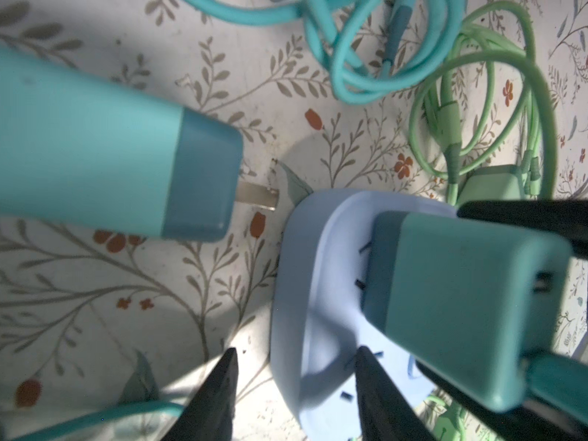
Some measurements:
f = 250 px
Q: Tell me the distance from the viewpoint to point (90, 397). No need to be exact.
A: 83 millimetres
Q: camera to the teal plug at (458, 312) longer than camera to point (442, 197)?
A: no
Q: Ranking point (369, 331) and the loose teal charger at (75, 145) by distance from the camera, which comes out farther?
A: point (369, 331)
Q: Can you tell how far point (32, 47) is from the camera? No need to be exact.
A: 67 millimetres
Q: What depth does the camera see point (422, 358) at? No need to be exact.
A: 70 millimetres
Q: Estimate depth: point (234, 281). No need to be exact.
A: 102 millimetres
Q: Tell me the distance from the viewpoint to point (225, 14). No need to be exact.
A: 87 millimetres
